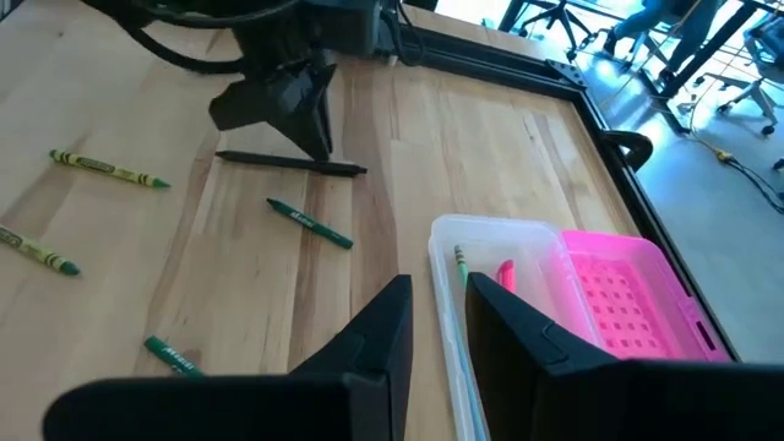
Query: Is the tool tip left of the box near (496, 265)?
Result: yes
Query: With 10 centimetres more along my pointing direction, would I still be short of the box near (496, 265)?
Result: yes
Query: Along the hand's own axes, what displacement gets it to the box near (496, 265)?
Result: 8.4 centimetres to the right, 12.0 centimetres down and 25.5 centimetres forward
